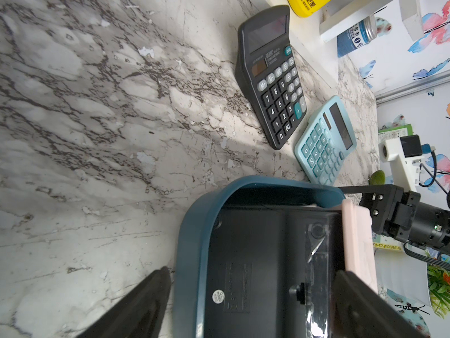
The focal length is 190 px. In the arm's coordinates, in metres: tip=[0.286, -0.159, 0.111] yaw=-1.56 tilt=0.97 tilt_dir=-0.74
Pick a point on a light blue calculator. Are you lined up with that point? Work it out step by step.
Light blue calculator: at (326, 143)
Going straight down, the gripper lands at: (171, 250)
Offset right in the picture: about 0.250 m
Offset up in the picture: about 0.138 m
Picture right, in the arm's axes = (cos(yaw), sin(yaw)) = (cos(-1.56), sin(-1.56)) = (0.011, -1.000)
Picture up, in the arm's axes = (-sin(yaw), cos(yaw)) = (1.000, 0.011)
Move = offset right * picture right + offset up * picture up = 0.250 * (0.011, -1.000) + 0.138 * (1.000, 0.011) = (0.141, -0.248) m
Goal = tip + move = (0.286, -0.159) + (0.141, -0.248) = (0.427, -0.407) m
Distance to move = sqrt(0.141^2 + (-0.248)^2) = 0.285 m
Lined up (within 0.02 m)? 0.285 >= 0.02, so no
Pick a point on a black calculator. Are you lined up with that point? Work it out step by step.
Black calculator: at (267, 76)
Going straight down, the gripper lands at: (171, 250)
Offset right in the picture: about 0.091 m
Offset up in the picture: about 0.184 m
Picture right, in the arm's axes = (cos(yaw), sin(yaw)) = (cos(-1.56), sin(-1.56)) = (0.011, -1.000)
Picture up, in the arm's axes = (-sin(yaw), cos(yaw)) = (1.000, 0.011)
Move = offset right * picture right + offset up * picture up = 0.091 * (0.011, -1.000) + 0.184 * (1.000, 0.011) = (0.185, -0.089) m
Goal = tip + move = (0.286, -0.159) + (0.185, -0.089) = (0.471, -0.248) m
Distance to move = sqrt(0.185^2 + (-0.089)^2) = 0.205 m
Lined up (within 0.02 m)? 0.205 >= 0.02, so no
